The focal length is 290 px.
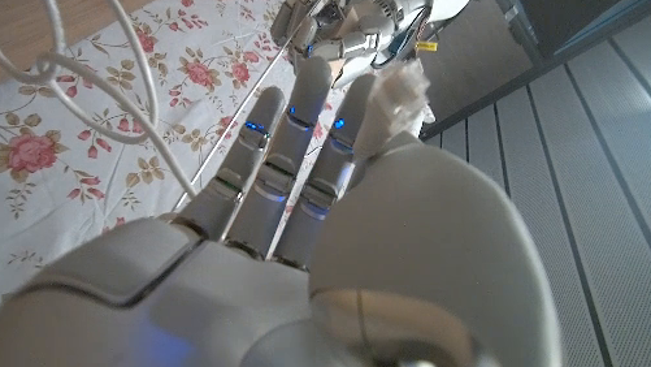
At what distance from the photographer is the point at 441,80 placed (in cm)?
218.9

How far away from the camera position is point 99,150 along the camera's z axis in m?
0.458

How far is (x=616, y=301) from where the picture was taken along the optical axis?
3.473 ft

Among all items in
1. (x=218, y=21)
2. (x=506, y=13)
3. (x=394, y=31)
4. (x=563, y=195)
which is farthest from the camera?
(x=506, y=13)

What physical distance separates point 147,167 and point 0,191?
0.627ft

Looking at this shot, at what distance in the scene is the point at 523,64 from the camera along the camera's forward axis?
2031mm

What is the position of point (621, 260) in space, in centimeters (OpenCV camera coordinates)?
(104.5, 25.8, 112.0)

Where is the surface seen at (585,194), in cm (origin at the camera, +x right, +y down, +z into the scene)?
(111.5, 4.8, 136.0)

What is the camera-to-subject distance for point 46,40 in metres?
0.419

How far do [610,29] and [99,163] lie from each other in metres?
2.511

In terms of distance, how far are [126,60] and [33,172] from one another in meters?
0.256

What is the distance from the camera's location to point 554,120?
172.8cm

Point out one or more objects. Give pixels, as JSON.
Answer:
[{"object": "cable", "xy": [116, 94]}]

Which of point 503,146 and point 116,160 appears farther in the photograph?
point 503,146

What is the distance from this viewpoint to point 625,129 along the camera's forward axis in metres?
1.426

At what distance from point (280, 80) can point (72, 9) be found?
45.6cm

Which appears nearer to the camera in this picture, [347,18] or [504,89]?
[347,18]

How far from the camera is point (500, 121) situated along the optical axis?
2.031 meters
